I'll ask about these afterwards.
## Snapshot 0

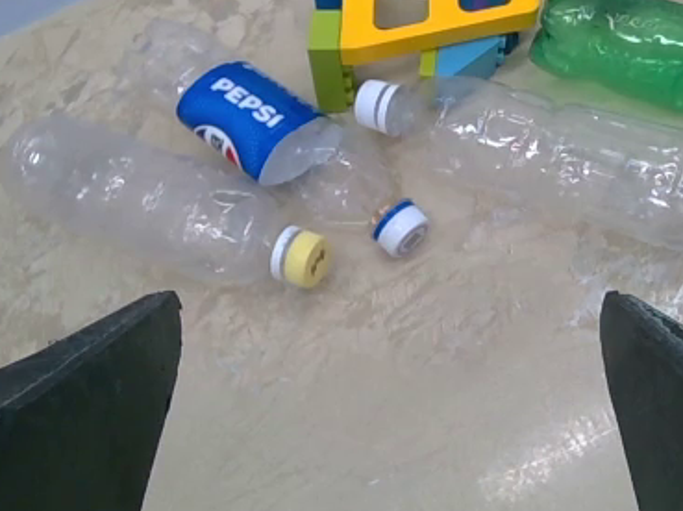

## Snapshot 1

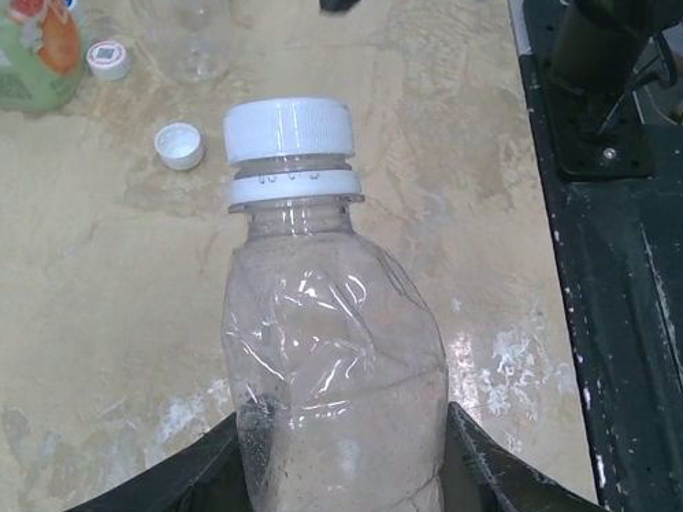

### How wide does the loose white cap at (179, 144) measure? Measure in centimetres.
3 cm.

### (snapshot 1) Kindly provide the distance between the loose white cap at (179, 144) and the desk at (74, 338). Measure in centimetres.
15 cm.

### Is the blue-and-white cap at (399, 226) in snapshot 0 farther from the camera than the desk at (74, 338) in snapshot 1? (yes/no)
Yes.

